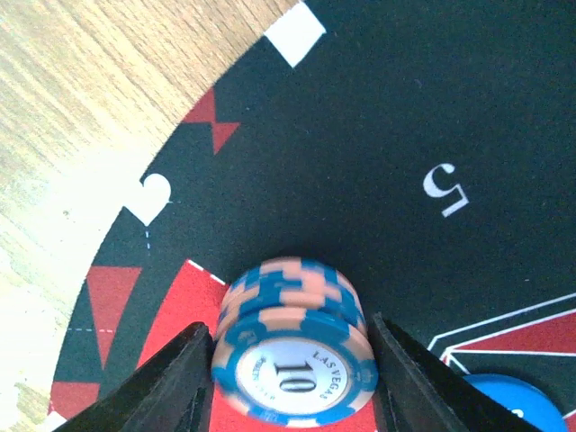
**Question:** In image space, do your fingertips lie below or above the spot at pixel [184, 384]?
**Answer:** In the picture, the fingertips are above the spot at pixel [184, 384].

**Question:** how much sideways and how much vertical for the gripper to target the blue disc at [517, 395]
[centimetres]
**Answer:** Just 6.7 cm right and 2.1 cm down.

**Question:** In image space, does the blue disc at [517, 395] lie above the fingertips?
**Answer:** No.

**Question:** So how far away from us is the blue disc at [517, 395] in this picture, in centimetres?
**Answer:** Looks like 10.3 cm.

